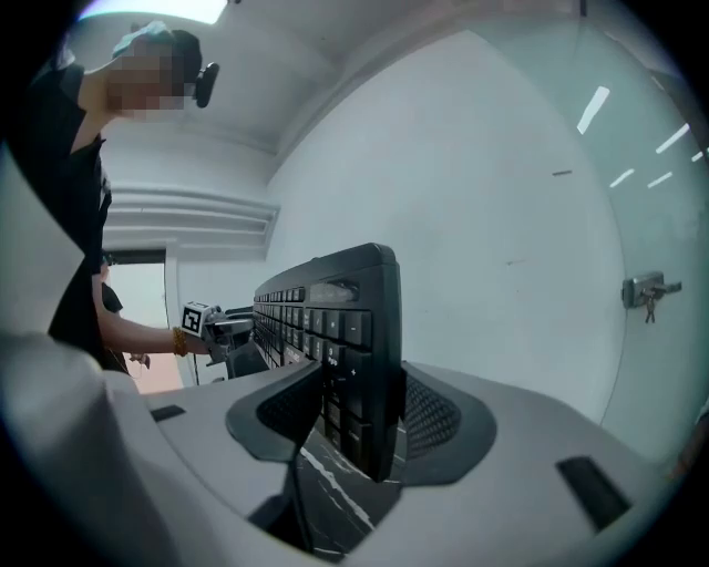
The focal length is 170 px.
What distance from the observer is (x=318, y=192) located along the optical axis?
109.7 cm

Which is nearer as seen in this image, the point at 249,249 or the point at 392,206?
the point at 392,206

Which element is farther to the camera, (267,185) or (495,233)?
(267,185)

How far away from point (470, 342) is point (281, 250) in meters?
1.559

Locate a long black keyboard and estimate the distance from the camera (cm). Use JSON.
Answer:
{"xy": [334, 322], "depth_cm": 10.0}

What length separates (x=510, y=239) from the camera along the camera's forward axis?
0.461 meters

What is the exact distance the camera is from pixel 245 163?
1.630 meters

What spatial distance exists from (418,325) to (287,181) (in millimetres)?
1641

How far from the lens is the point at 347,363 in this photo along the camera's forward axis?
0.089m

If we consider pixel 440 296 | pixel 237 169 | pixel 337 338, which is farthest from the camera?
pixel 237 169

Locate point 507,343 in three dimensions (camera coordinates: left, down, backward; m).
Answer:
(-0.536, 0.226, -0.464)

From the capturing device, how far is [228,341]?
0.336m

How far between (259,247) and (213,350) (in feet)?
5.706

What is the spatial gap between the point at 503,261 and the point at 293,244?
54.44 inches

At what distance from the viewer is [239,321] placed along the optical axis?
13.11 inches

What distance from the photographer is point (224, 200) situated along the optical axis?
112.4 centimetres

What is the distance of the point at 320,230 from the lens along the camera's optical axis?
1099 mm

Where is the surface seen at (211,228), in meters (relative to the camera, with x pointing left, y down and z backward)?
(1.511, -0.538, -1.350)
